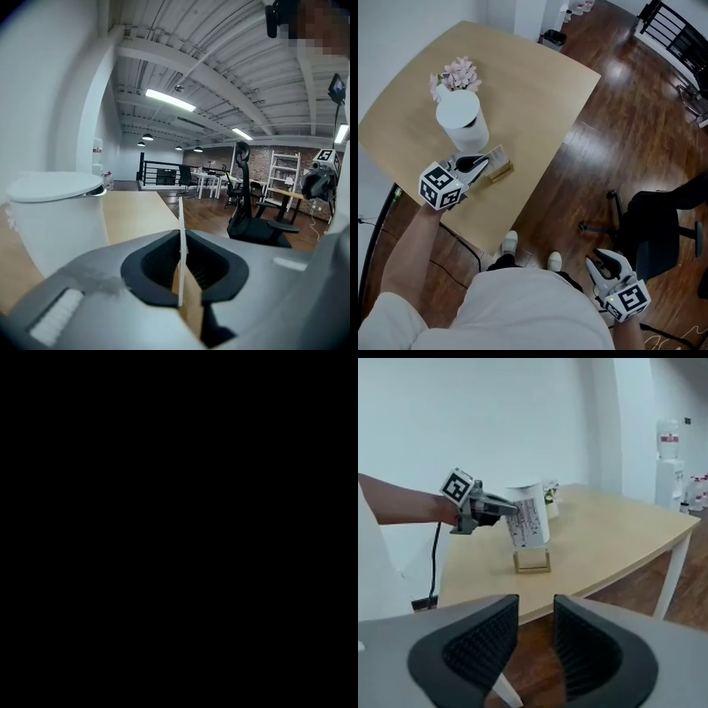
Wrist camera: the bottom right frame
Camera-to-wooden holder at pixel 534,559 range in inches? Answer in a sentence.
It's 22.3 inches away.
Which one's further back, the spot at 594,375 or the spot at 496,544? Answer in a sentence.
That would be the spot at 594,375.
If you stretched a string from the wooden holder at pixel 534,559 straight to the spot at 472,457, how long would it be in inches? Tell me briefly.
Roughly 33.6 inches in a straight line.
